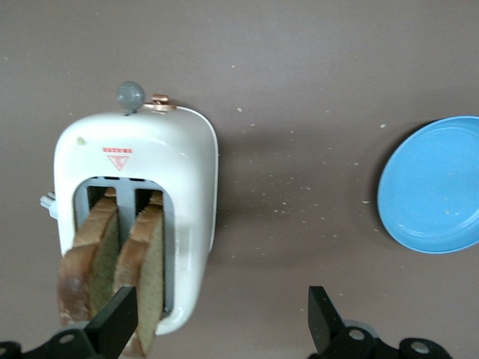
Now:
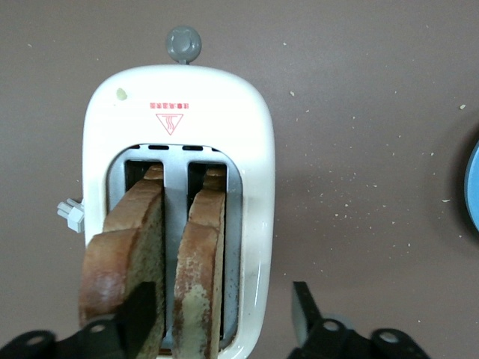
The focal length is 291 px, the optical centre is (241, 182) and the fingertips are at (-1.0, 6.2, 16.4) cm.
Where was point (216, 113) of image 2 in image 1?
[153, 156]
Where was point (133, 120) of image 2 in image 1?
[91, 160]
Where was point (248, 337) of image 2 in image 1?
[183, 309]
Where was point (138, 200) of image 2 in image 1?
[97, 219]
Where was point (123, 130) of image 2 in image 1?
[84, 166]
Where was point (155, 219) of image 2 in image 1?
[112, 230]
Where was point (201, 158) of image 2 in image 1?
[144, 186]
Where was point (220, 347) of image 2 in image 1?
[161, 317]
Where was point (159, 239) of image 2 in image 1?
[116, 243]
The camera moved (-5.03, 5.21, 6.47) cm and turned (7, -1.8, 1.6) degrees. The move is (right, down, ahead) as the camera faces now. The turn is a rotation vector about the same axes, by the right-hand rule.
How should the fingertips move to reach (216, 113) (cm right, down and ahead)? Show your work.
In image 1: (153, 156)
Lens distortion: small
With the camera's turn undone = (153, 156) rotated by (-7, 1.8, -1.6) degrees = (163, 194)
Disparity in y = 194 - 113 = 81 px
Pixels from centre = 194 - 182 = 12 px
Depth = (focal length * move down - pixels from centre * move ahead) / disparity = (291 * 5.21 - 12 * 6.47) / 81 = (1516.11 - 77.64) / 81 = 1438.47 / 81 = 17.8 cm
Right of the camera = (x - centre x) * depth / focal length = (216 - 241) * 17.8 / 291 = -1.5 cm
Down from the camera = (y - centre y) * depth / focal length = (113 - 182) * 17.8 / 291 = -4.2 cm
Offset = (right, down, depth) - fingertips = (-1.5, -4.2, 17.8) - (-1.0, 6.2, 16.4) = (-0.5, -10.4, 1.4) cm
Between the fingers? no
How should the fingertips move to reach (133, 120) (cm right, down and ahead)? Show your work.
In image 1: (91, 160)
Lens distortion: small
With the camera's turn undone = (91, 160) rotated by (-7, 1.8, -1.6) degrees = (102, 200)
Disparity in y = 200 - 120 = 80 px
Pixels from centre = 200 - 182 = 18 px
Depth = (focal length * move down - pixels from centre * move ahead) / disparity = (291 * 5.21 - 18 * 6.47) / 80 = (1516.11 - 116.46) / 80 = 1399.65 / 80 = 17.5 cm
Right of the camera = (x - centre x) * depth / focal length = (133 - 241) * 17.5 / 291 = -6.5 cm
Down from the camera = (y - centre y) * depth / focal length = (120 - 182) * 17.5 / 291 = -3.7 cm
Offset = (right, down, depth) - fingertips = (-6.5, -3.7, 17.5) - (-1.0, 6.2, 16.4) = (-5.5, -9.9, 1.1) cm
Between the fingers? no
